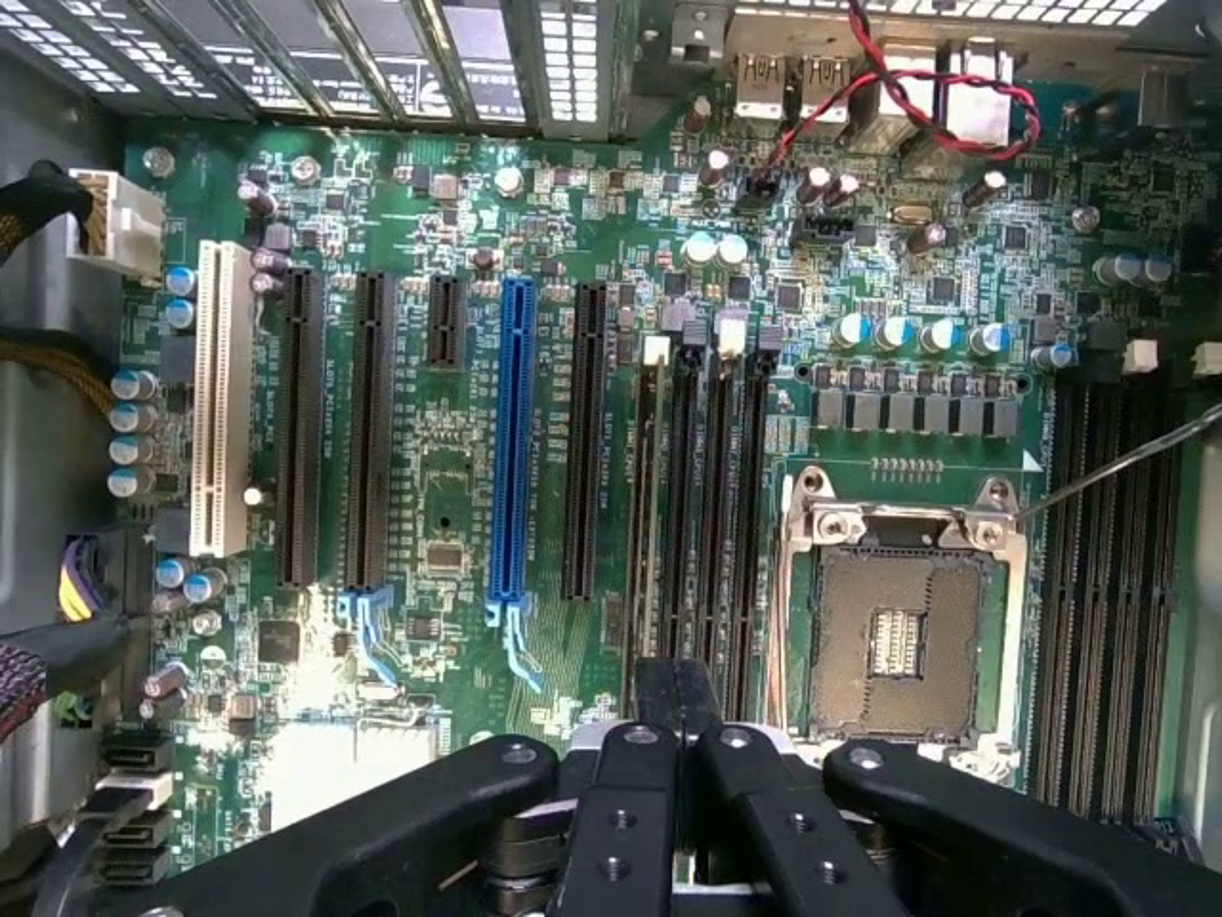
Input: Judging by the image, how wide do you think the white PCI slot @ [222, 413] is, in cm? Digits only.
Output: 1.4
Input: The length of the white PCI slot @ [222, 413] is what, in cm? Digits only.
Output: 8.3
